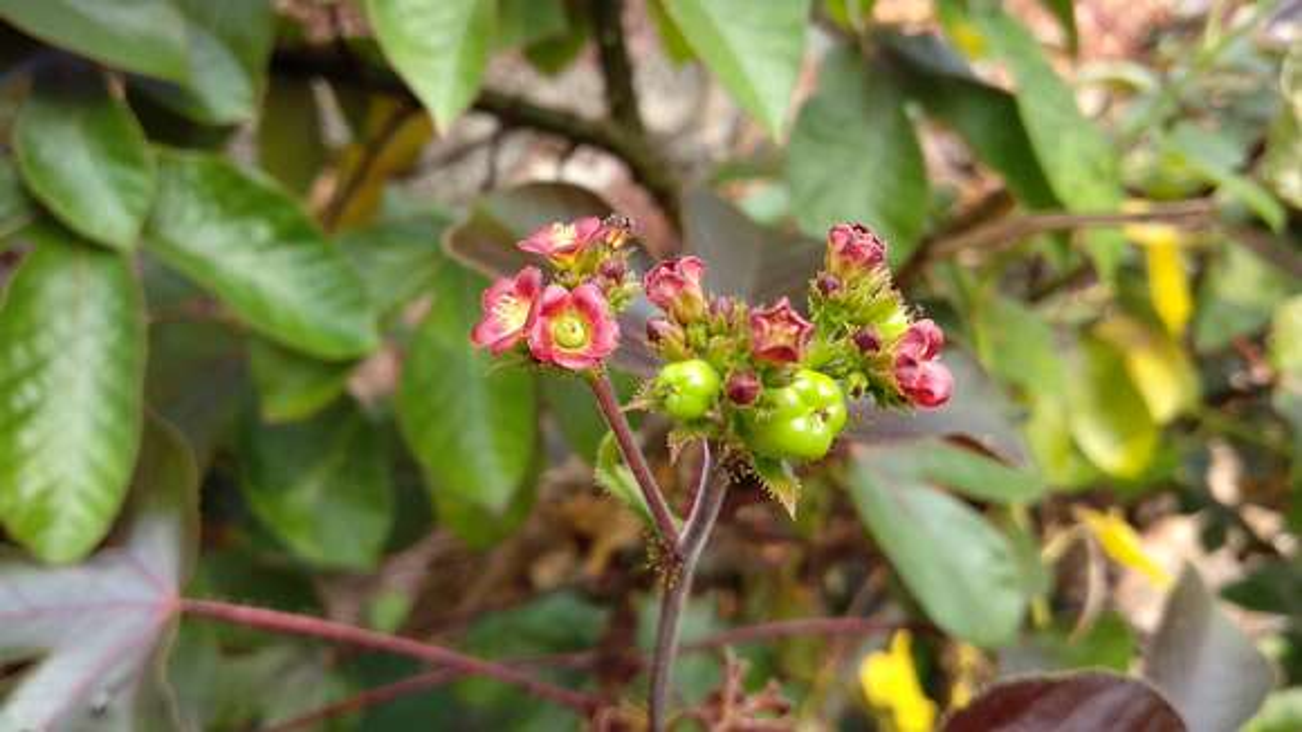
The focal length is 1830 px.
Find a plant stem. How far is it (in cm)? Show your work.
Location: (387, 647)
Opposite edges: (185, 602), (598, 701)
Size in the image = sqrt((598 - 185)^2 + (701 - 602)^2) = 425 px
Real size: about 6.2 cm
Distance from the camera = focal length * real size / size in the image = 1830 * 6.2 / 425 = 26.7 cm
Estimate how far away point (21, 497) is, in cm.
25.7
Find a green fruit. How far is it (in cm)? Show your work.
Location: (800, 418)
Opposite edges: (755, 450), (840, 387)
Size in the image = sqrt((840 - 755)^2 + (450 - 387)^2) = 106 px
Real size: about 1.1 cm
Distance from the camera = focal length * real size / size in the image = 1830 * 1.1 / 106 = 19.0 cm
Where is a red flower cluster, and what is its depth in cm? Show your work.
Location: (555, 304)
Opposite edges: (501, 353), (625, 225)
Size in the image = sqrt((625 - 501)^2 + (353 - 225)^2) = 178 px
Real size: about 1.9 cm
Distance from the camera = focal length * real size / size in the image = 1830 * 1.9 / 178 = 19.5 cm
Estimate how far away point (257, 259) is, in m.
0.296
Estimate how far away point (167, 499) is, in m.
0.273
